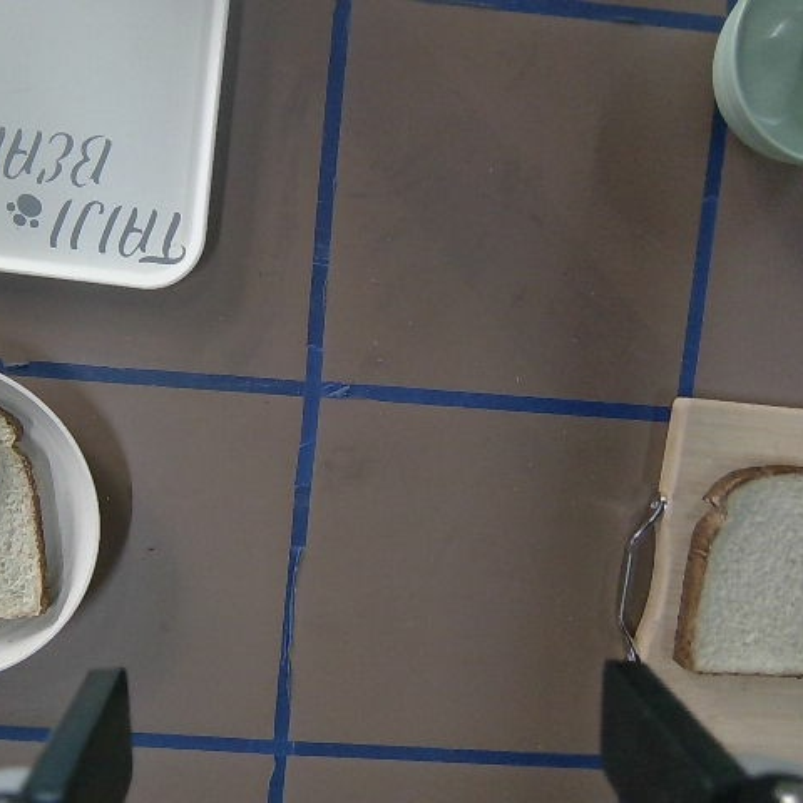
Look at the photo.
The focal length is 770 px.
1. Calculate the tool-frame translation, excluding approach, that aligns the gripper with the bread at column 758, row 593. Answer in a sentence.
The sideways and vertical offset from the gripper's axis to the bread at column 758, row 593 is 27.3 centimetres right and 9.2 centimetres down.
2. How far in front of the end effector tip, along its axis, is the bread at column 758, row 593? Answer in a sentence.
Along the tool axis, the bread at column 758, row 593 sits beyond the tool tip by 31.7 centimetres.
